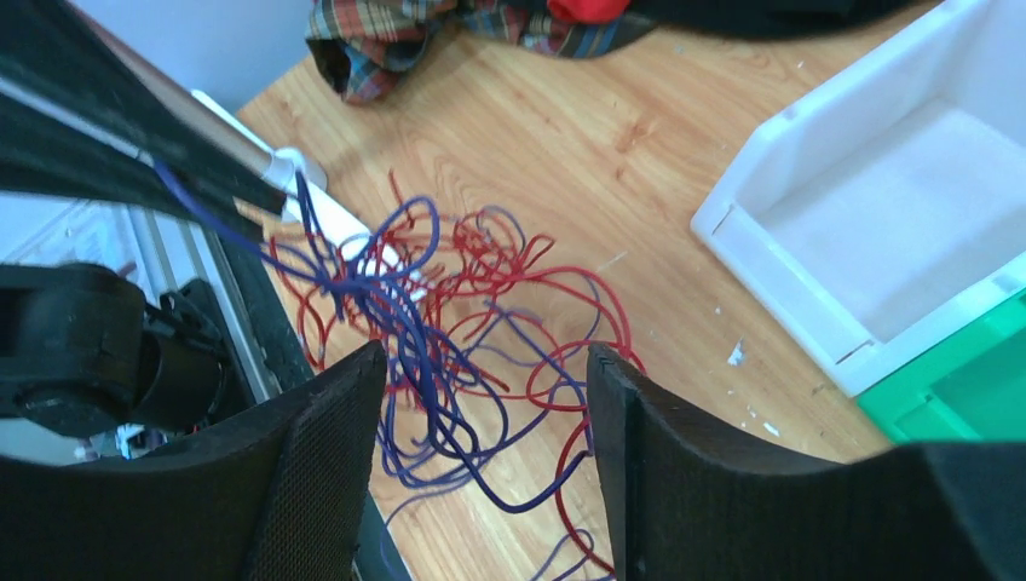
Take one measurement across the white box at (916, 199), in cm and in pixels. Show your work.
Real span ~ 12.3 cm
Endpoints: (835, 78), (989, 308)
Apparent span = sqrt((989 - 835)**2 + (308 - 78)**2) = 277 px
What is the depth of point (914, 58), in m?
0.253
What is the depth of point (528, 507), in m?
0.294
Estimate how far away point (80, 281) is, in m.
0.289
